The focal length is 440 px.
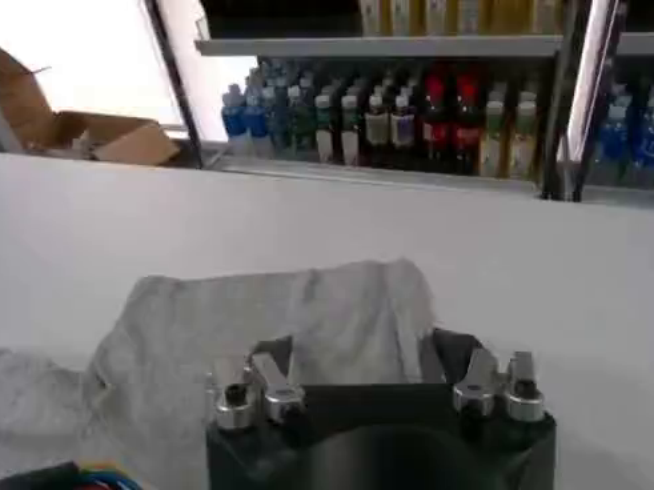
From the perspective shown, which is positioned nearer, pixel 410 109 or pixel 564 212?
pixel 564 212

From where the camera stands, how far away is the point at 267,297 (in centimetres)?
26.7

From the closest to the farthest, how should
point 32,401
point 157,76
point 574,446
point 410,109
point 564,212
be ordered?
1. point 574,446
2. point 32,401
3. point 564,212
4. point 410,109
5. point 157,76

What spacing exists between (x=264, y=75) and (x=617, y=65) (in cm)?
95.0

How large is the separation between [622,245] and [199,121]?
2127 mm

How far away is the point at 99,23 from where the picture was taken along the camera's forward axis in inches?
81.44

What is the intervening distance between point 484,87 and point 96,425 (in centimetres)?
108.4

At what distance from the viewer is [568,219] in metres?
0.288

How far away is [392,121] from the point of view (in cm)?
109.8

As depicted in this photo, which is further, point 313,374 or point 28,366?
point 28,366

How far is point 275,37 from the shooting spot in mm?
1080

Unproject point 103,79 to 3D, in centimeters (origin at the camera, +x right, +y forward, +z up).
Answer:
(-110.2, 225.5, 81.7)

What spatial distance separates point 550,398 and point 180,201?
307mm

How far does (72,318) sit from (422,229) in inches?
9.00

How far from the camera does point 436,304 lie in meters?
0.243

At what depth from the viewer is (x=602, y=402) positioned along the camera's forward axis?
0.183 meters

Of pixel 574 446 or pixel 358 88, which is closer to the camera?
pixel 574 446

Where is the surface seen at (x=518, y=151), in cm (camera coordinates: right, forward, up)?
(45.2, 101.4, 22.1)

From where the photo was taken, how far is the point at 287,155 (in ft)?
4.202

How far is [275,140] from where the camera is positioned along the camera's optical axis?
1277 mm

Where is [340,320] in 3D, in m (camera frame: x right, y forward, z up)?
(0.008, 0.244, -0.042)

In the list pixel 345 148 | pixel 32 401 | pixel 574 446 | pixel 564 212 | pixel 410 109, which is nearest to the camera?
pixel 574 446

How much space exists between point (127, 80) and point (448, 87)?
1.743 m
